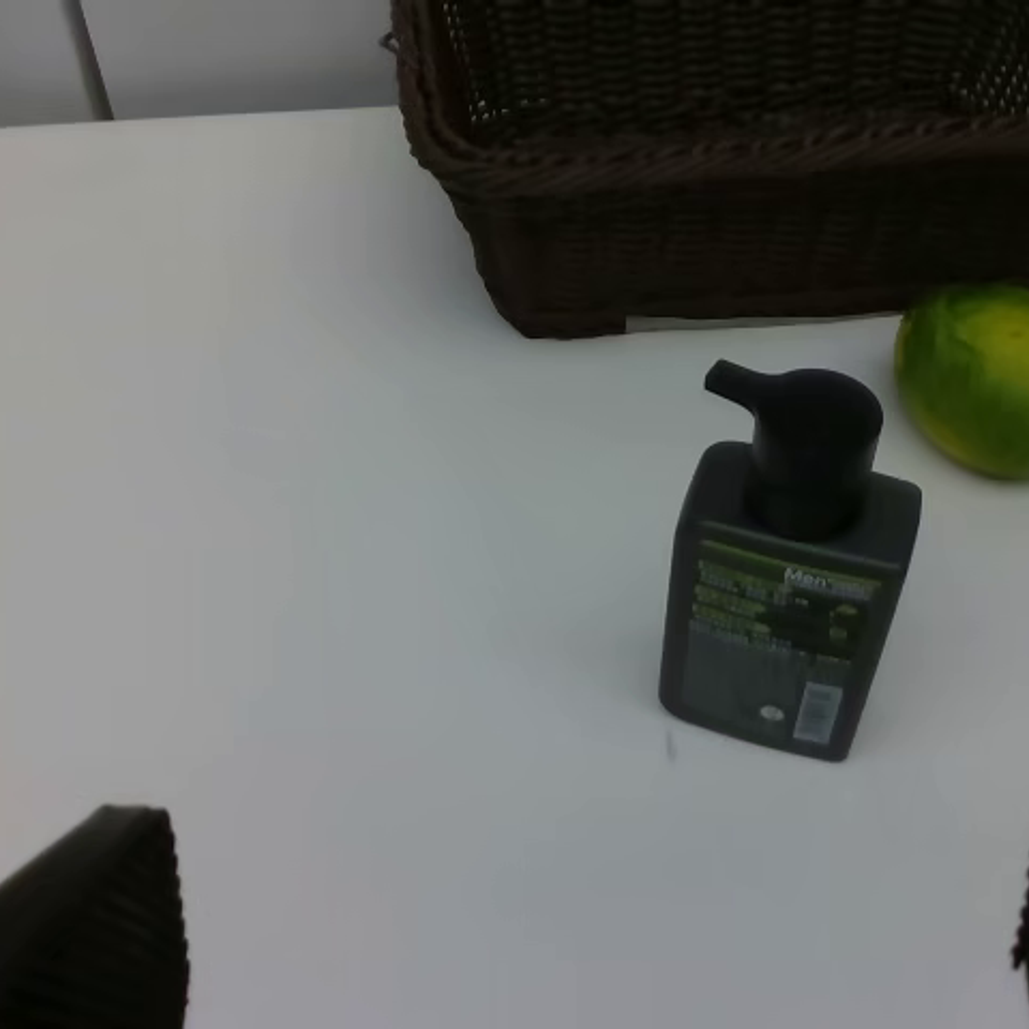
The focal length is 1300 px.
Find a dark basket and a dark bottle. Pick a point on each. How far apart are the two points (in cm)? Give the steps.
Dark basket: pixel (667, 159), depth ≈ 45.7 cm
Dark bottle: pixel (796, 541), depth ≈ 34.7 cm
Offset in the image plane ≈ 13.5 cm
Depth offset = 45.7 - 34.7 = 11.0 cm
Total distance = √(offset in the image plane² + depth offset²) = √(13.5² + 11.0²) = 17.4 cm
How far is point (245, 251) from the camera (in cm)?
57.2
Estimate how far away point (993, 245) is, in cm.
52.3
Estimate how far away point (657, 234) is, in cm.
48.9
